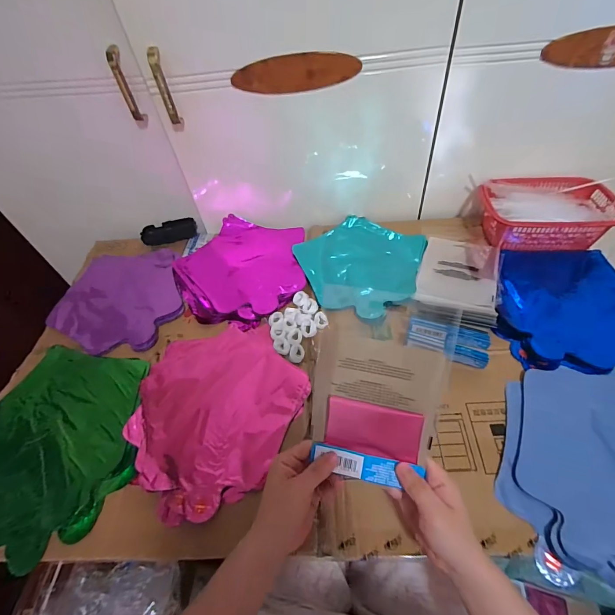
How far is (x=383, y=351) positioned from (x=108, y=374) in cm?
42.2

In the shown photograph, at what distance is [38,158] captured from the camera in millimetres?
932

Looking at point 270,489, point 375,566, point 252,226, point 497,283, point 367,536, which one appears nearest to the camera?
point 270,489

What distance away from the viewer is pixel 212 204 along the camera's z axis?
2.353ft

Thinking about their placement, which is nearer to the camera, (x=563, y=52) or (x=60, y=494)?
(x=60, y=494)

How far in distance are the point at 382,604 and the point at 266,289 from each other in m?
0.50

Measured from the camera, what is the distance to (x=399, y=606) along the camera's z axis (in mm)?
454

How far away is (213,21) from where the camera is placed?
1.852 feet

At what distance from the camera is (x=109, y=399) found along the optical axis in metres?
0.51

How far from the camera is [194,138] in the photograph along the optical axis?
0.62 meters

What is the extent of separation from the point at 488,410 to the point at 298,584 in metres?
0.35

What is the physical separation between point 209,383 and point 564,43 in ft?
2.33

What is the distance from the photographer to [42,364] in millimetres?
562

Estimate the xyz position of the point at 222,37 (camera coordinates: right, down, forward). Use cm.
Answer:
(-13.7, -43.7, 58.0)

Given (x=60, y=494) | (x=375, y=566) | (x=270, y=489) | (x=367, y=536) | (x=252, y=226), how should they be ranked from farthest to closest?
1. (x=252, y=226)
2. (x=375, y=566)
3. (x=60, y=494)
4. (x=367, y=536)
5. (x=270, y=489)

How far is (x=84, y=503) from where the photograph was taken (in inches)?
16.95

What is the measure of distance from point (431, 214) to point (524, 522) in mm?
580

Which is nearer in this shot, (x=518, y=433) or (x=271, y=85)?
(x=518, y=433)

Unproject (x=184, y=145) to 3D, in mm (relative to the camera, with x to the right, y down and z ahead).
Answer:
(-216, -284, 628)

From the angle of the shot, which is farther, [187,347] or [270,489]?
[187,347]

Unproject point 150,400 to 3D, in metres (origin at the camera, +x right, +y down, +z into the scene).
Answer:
(-0.225, 0.134, 0.505)

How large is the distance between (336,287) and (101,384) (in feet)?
1.31

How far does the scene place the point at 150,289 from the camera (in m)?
0.64
